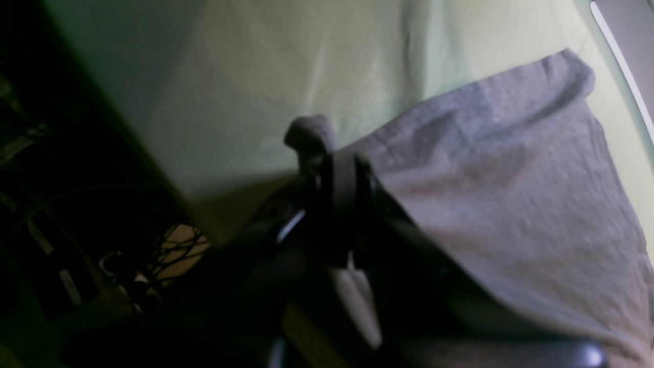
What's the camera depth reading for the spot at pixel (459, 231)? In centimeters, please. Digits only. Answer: 21.3
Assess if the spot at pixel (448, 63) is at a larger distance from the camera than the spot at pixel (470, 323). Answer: yes
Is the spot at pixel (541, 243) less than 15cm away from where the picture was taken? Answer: no
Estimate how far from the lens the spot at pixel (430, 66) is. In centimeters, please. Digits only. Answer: 26.0
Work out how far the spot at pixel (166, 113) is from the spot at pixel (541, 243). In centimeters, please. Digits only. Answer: 31.8
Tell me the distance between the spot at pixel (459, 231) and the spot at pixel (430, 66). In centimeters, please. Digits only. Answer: 15.5
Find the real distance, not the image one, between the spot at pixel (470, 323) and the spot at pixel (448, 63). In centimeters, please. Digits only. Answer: 28.0
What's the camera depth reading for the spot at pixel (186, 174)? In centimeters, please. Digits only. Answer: 15.2
